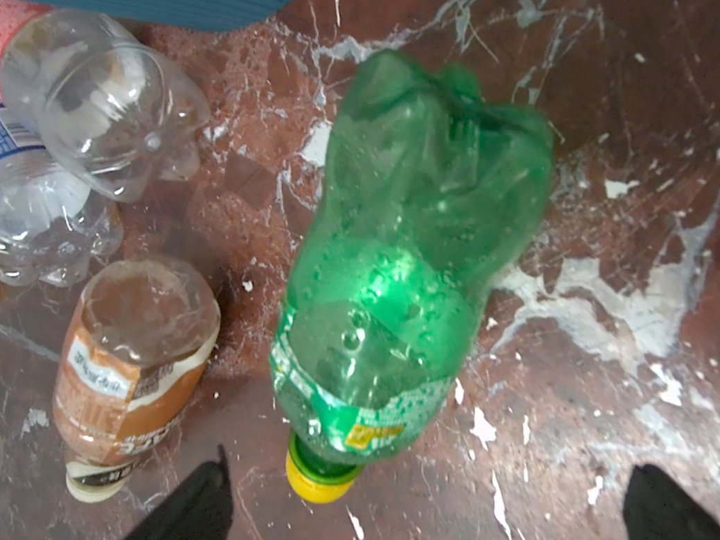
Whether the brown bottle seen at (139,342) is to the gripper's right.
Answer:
No.
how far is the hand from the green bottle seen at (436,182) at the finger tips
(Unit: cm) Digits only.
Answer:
5.9
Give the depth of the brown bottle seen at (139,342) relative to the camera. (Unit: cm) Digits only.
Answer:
18.9
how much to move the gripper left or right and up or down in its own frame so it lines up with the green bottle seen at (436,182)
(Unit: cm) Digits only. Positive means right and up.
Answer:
[0.5, 4.7]
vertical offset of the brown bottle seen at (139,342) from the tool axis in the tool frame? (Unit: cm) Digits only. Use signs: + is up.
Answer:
-3.9
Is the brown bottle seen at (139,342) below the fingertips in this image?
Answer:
No.
